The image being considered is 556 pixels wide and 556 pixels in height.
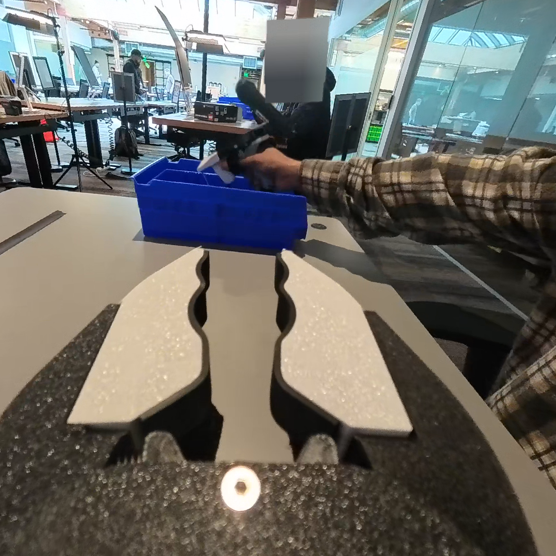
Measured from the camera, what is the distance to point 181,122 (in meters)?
1.58

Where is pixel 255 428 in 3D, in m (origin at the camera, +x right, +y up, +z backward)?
(-0.021, -0.119, -0.244)

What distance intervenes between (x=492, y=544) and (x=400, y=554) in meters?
0.02

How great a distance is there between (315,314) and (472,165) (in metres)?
0.44

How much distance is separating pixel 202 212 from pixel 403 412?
1.565ft

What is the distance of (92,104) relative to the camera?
3120 millimetres

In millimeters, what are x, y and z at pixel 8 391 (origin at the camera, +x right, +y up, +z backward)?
(-221, -92, -225)

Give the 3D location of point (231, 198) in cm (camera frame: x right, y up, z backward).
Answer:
(-8.1, 12.7, -48.9)

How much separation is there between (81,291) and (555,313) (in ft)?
1.83

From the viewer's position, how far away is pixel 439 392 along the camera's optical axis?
0.07 meters

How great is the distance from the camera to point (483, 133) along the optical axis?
8.605 feet

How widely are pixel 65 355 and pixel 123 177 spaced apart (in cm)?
408.4

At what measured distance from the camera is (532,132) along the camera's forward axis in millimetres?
2228

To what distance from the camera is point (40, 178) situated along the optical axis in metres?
2.67

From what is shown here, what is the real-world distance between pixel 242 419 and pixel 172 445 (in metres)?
0.21

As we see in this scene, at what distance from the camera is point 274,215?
1.681 ft

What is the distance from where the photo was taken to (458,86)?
2.95 meters

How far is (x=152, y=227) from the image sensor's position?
50.8cm
